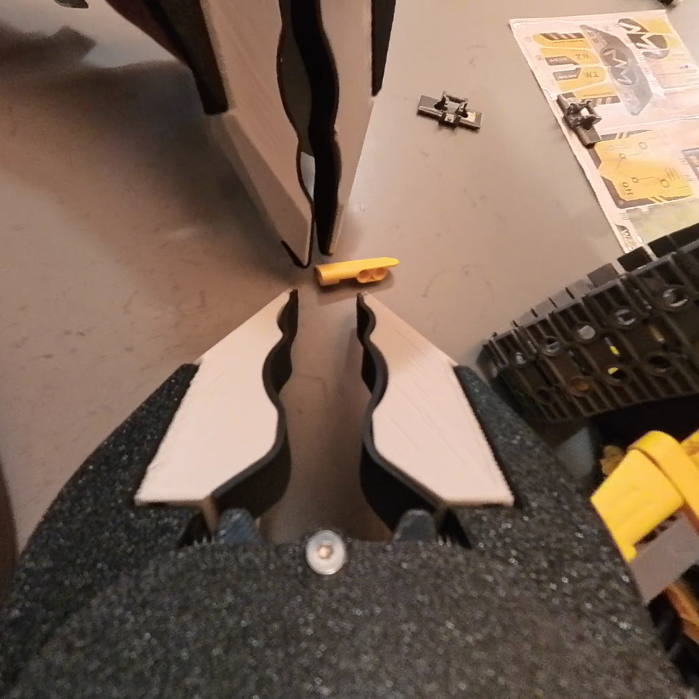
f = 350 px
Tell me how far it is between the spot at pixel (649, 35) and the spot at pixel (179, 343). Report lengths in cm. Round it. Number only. 37
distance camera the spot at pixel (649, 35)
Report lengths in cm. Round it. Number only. 24
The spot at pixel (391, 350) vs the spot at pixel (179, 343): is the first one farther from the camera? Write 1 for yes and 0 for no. 0
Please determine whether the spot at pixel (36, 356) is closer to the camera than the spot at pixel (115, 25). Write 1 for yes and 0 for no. 1
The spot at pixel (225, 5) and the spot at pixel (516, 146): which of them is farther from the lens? spot at pixel (516, 146)
